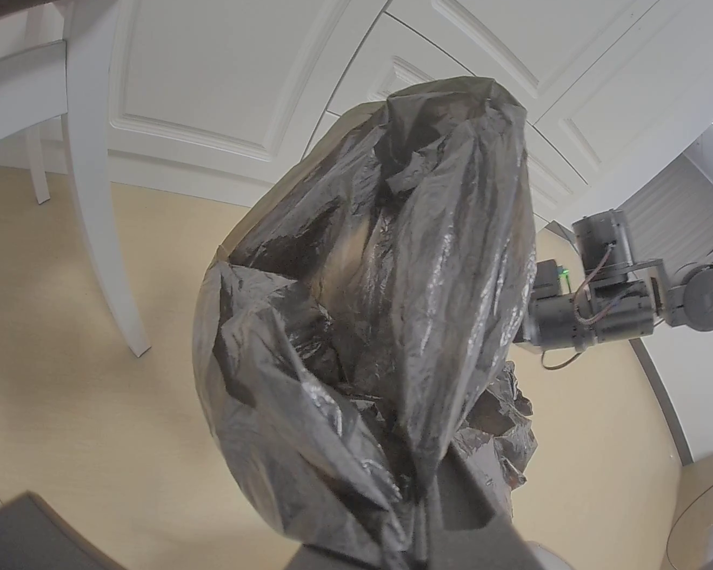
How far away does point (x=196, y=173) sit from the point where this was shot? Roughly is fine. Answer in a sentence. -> In this image, the depth of point (x=196, y=173) is roughly 494 mm.
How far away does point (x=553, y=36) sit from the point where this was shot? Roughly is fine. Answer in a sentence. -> In this image, the depth of point (x=553, y=36) is roughly 307 mm.
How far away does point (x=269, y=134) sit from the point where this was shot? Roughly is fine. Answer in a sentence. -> In this image, the depth of point (x=269, y=134) is roughly 453 mm.
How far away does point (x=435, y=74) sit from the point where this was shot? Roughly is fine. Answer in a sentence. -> In this image, the depth of point (x=435, y=74) is roughly 387 mm.
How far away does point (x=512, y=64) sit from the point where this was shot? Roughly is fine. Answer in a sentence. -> In this image, the depth of point (x=512, y=64) is roughly 364 mm.
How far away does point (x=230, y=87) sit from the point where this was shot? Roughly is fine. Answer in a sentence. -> In this image, the depth of point (x=230, y=87) is roughly 370 mm.
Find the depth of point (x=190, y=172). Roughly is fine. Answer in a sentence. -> The camera depth at point (x=190, y=172) is 486 mm.
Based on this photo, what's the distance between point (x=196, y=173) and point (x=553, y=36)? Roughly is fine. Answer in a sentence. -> Point (x=196, y=173) and point (x=553, y=36) are 710 mm apart.
